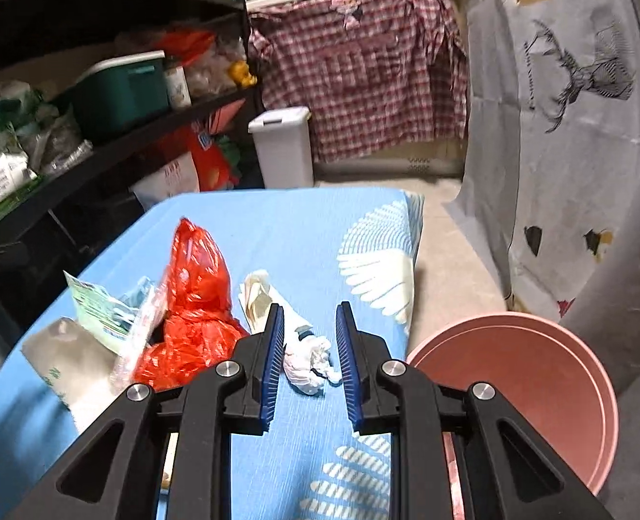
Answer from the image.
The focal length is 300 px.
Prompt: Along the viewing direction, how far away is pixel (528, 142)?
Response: From the viewpoint of this photo, pixel (528, 142) is 416 millimeters away.

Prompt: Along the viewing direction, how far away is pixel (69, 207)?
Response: From the viewpoint of this photo, pixel (69, 207) is 477 millimeters away.

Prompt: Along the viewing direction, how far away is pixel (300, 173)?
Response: From the viewpoint of this photo, pixel (300, 173) is 1058 millimeters away.

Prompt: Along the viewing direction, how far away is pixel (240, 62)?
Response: From the viewpoint of this photo, pixel (240, 62) is 954 millimeters away.

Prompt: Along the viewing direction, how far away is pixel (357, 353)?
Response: From the viewpoint of this photo, pixel (357, 353) is 86 millimeters away.

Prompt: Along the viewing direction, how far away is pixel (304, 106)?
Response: From the viewpoint of this photo, pixel (304, 106) is 1067 millimeters away.

